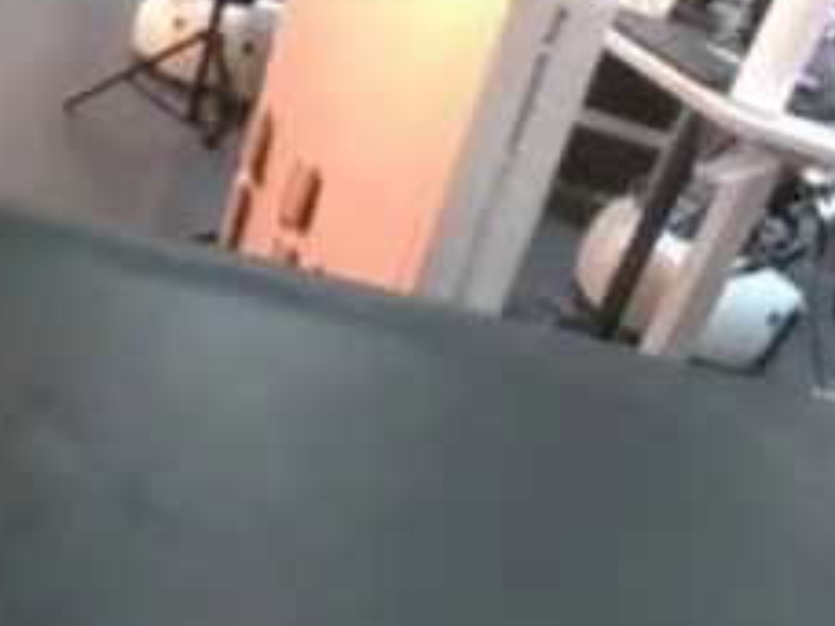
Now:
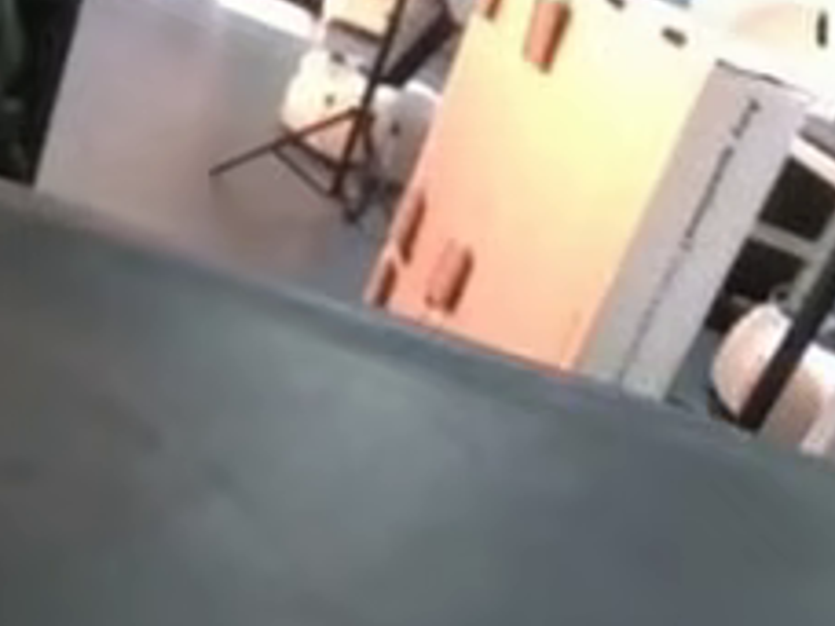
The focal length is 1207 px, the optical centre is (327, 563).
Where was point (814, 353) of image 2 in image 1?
[666, 240]
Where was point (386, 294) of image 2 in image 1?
[242, 218]
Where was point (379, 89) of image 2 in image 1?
[226, 9]
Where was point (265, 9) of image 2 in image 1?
out of view
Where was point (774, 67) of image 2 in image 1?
out of view
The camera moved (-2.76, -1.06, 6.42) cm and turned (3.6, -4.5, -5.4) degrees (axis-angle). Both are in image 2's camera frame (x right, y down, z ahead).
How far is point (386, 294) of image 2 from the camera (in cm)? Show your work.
In image 1: (242, 218)
Lens distortion: small
Without the rotation = (242, 218) rotated by (-3.6, 4.5, 5.4) degrees = (366, 297)
Shift in x = 366 − 386 = -20 px
Pixels from centre = 366 − 327 = 39 px
Depth = (focal length × move right − pixels from centre × move ahead) / shift = (1207 × (-2.76) − 39 × 6.42) / (-20) = (-3331.32 − 250.38) / (-20) = -3581.7 / (-20) = 179.1 cm
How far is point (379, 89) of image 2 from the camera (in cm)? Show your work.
In image 1: (226, 9)
Lens distortion: small
Without the rotation = (226, 9) rotated by (-3.6, 4.5, 5.4) degrees = (370, 97)
Shift in x = 370 − 379 = -9 px, too small to triangulate
Depth ≈ 354.1 cm
